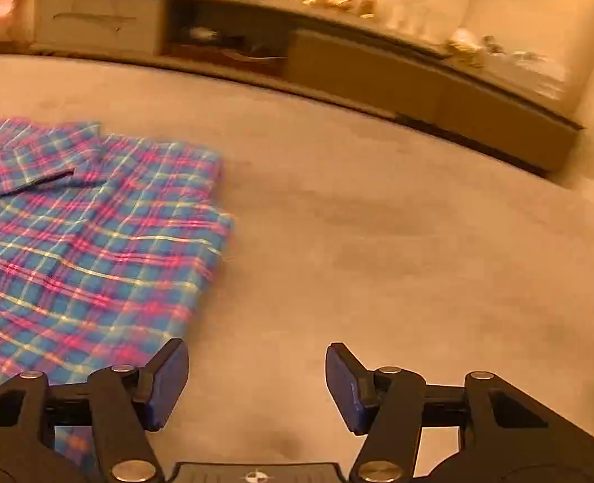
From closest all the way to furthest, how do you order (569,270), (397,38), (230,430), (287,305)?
1. (230,430)
2. (287,305)
3. (569,270)
4. (397,38)

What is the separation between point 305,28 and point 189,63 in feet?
1.494

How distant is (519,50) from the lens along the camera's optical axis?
1573 mm

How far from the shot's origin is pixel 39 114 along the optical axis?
1.194ft

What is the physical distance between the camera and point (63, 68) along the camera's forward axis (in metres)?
0.474

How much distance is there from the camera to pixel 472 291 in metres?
0.288

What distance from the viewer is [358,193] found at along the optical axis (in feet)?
1.169

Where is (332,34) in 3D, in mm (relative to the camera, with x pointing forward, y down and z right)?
(1343, -730, 138)

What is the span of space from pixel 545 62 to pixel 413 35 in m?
0.679

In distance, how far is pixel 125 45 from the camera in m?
1.403

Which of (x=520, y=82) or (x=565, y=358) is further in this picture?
(x=520, y=82)

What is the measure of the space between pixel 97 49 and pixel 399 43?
1171 millimetres

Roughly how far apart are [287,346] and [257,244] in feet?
0.273

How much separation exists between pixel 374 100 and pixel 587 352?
1.319 meters

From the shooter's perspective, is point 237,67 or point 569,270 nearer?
point 569,270

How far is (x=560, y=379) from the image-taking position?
9.29 inches

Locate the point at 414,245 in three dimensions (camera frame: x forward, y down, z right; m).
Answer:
(0.316, 0.003, 0.092)

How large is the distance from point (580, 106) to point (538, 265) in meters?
1.738

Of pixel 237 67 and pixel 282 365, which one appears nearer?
pixel 282 365

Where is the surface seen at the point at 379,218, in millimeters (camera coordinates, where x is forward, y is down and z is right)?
(335, -19, 68)

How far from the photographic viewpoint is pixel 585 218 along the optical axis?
45.6cm

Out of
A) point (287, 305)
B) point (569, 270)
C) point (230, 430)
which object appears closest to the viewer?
point (230, 430)

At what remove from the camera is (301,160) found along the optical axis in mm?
380
